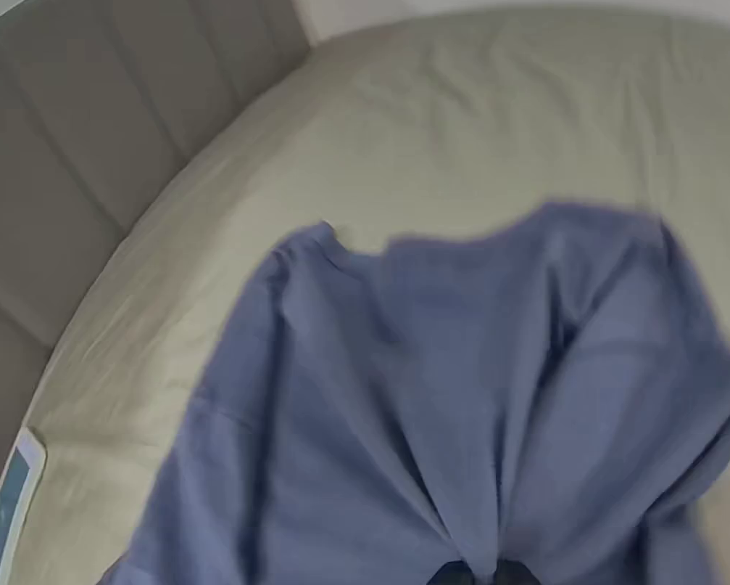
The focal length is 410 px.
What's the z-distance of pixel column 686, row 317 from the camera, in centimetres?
16.1 cm
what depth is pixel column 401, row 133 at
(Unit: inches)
14.3 in
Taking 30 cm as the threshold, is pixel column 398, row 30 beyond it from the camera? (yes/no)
Yes
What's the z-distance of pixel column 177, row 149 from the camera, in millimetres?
557 mm
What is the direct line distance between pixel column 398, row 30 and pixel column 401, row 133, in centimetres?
46.2 cm
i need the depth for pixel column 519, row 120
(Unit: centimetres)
32.5 cm
